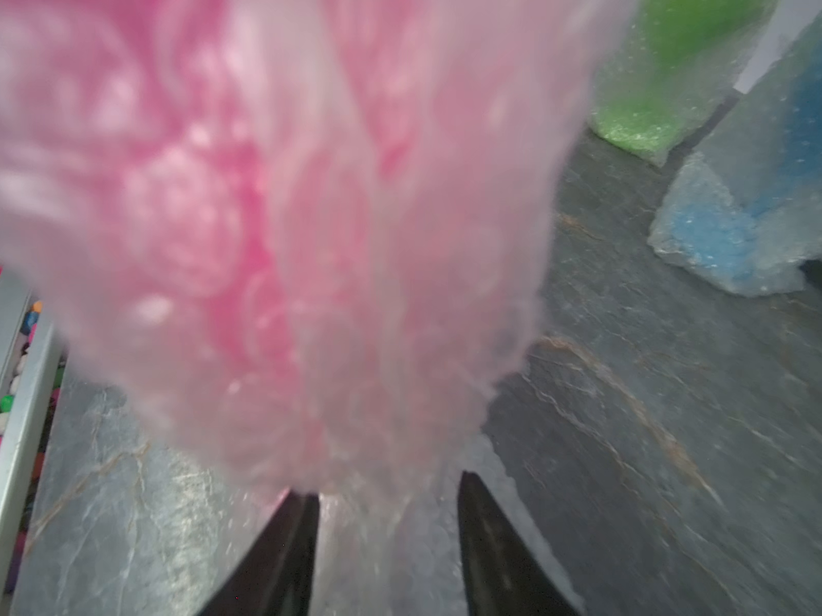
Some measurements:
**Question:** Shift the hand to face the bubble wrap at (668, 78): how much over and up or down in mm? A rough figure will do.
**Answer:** 209 right / 111 up

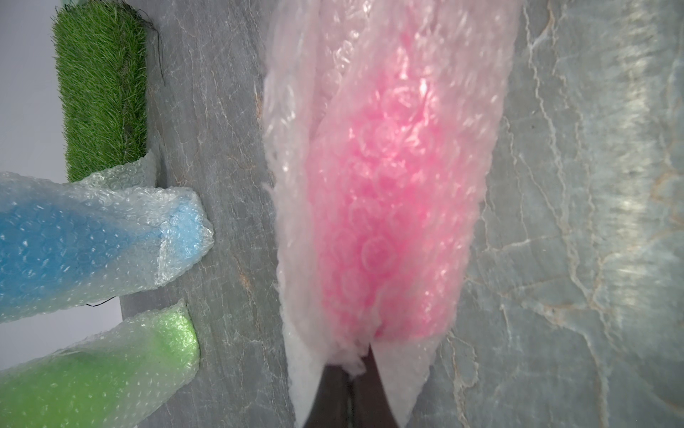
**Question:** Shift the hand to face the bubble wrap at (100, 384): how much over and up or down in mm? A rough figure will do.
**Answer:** 228 left / 147 down

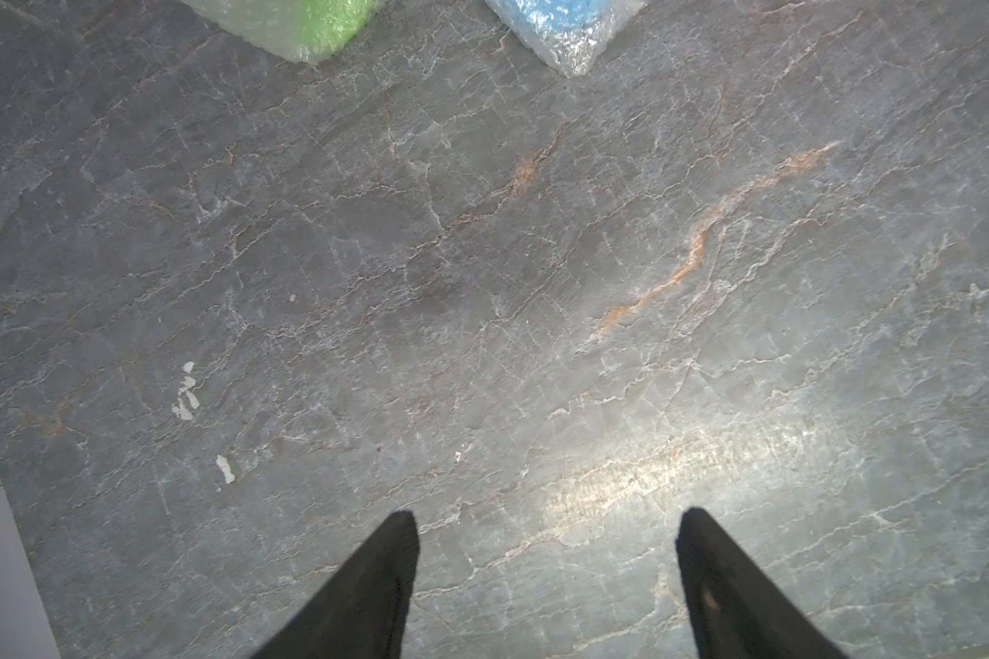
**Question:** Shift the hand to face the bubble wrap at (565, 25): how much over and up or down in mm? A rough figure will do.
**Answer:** 15 right / 132 up

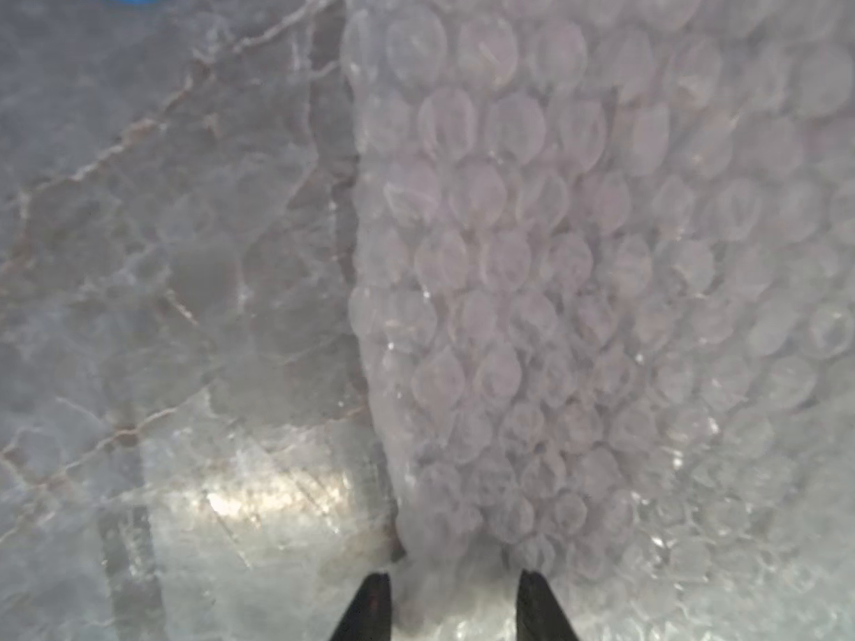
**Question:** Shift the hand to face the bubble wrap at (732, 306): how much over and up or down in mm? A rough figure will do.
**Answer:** 51 right / 54 up

